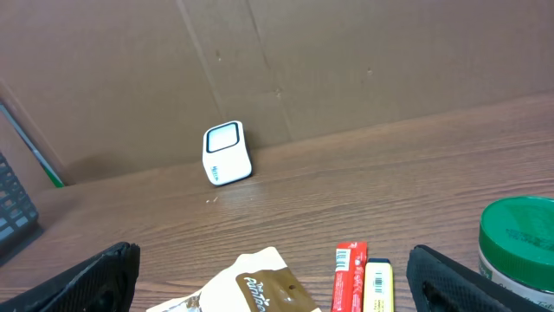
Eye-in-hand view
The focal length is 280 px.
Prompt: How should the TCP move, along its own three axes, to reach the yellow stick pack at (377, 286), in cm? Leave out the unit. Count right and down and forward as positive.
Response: [9.4, 14.5, 11.2]

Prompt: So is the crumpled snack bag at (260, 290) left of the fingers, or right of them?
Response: left

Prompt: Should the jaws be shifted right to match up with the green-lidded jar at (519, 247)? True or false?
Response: True.

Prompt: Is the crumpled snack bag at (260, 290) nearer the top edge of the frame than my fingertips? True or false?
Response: False.

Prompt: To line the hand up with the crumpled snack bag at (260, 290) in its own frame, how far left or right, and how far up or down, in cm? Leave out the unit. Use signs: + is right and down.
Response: [-1.6, 17.2]

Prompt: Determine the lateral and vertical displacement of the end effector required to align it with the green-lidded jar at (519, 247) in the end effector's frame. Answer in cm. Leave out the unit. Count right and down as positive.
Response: [15.2, 5.3]

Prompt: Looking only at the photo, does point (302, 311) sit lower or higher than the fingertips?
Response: Lower.

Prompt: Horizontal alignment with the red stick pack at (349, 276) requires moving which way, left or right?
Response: right

